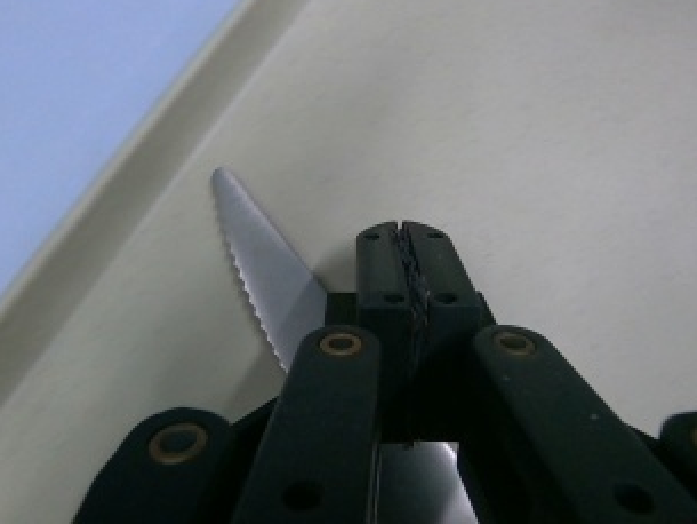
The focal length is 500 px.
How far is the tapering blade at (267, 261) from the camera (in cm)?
11.4
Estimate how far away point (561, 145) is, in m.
0.126
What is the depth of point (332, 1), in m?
0.134
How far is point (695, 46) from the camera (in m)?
0.136
